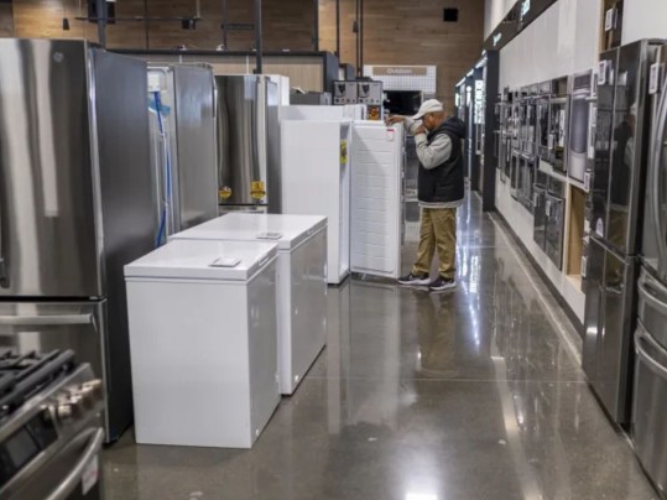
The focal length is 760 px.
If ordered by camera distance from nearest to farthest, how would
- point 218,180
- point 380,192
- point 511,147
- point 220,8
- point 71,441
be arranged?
1. point 71,441
2. point 218,180
3. point 380,192
4. point 511,147
5. point 220,8

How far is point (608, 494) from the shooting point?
319 centimetres

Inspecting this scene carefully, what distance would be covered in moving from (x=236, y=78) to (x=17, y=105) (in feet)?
9.17

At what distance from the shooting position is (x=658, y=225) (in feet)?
10.4

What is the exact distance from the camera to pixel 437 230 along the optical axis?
7.04 meters

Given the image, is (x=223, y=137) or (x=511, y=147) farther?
(x=511, y=147)

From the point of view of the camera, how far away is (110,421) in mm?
3780

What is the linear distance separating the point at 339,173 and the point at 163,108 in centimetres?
234

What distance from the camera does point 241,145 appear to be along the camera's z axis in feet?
20.3

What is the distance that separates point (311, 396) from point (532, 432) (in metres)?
1.28

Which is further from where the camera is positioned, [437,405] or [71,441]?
[437,405]

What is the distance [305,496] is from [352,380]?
1.46 metres

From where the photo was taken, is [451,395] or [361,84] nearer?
[451,395]

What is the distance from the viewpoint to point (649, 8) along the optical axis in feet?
13.9

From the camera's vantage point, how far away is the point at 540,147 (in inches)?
287

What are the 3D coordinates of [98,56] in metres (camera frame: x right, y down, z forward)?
(-1.03, -0.85, 3.49)

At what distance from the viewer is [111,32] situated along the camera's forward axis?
64.4 ft

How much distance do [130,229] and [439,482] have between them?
194cm

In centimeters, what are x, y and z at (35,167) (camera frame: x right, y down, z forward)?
(-128, -36, 346)

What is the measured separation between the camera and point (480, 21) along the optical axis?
56.2 ft

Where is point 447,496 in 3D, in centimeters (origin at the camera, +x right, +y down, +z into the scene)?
(49, 106, 322)

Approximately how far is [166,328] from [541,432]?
6.39 ft

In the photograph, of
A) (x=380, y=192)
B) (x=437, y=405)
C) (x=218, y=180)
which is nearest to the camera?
(x=437, y=405)
